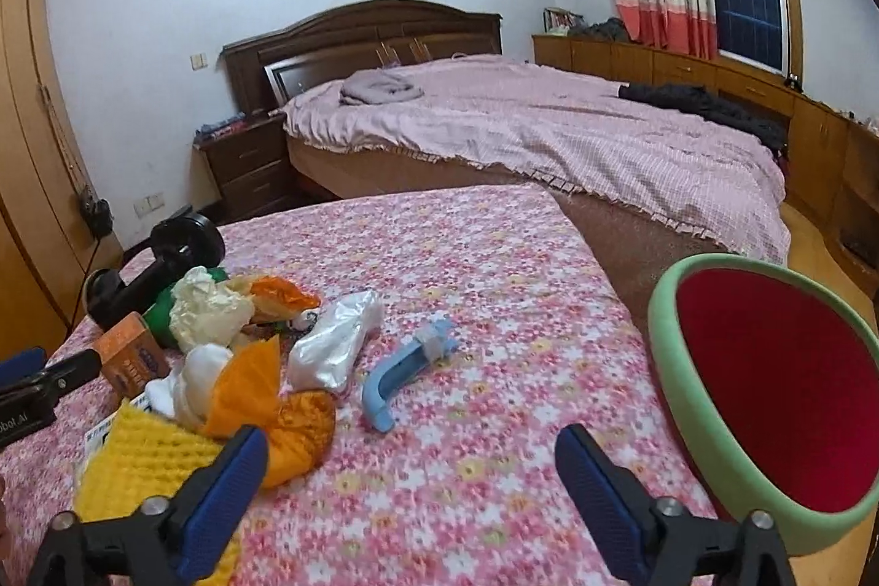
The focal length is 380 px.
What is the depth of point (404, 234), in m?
0.34
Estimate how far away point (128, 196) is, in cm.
153.4
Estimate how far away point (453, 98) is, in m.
1.32
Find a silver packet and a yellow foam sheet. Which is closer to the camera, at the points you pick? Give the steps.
Silver packet: pixel (341, 346), depth ≈ 21.4 cm
Yellow foam sheet: pixel (138, 468), depth ≈ 13.4 cm
Compare the depths: 13.4 < 21.4
Answer: yellow foam sheet
